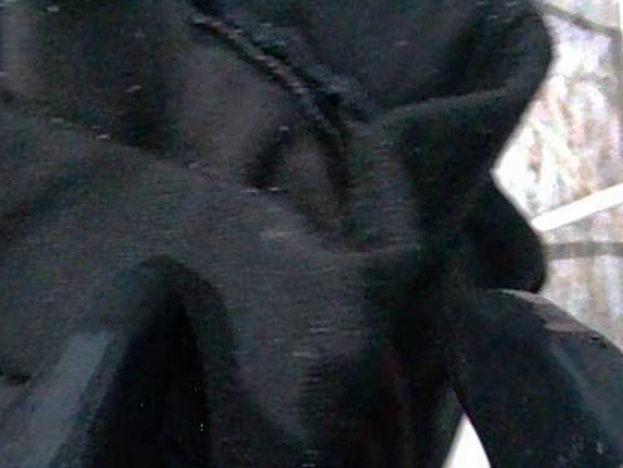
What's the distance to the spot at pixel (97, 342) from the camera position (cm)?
7.3 cm
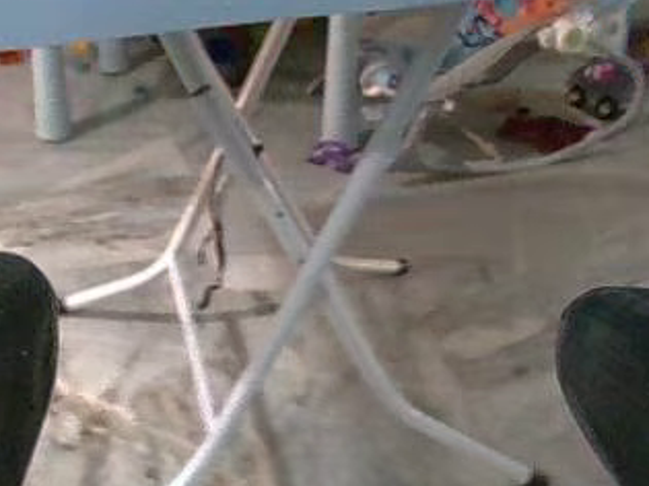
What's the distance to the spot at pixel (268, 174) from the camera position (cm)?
84.8 cm
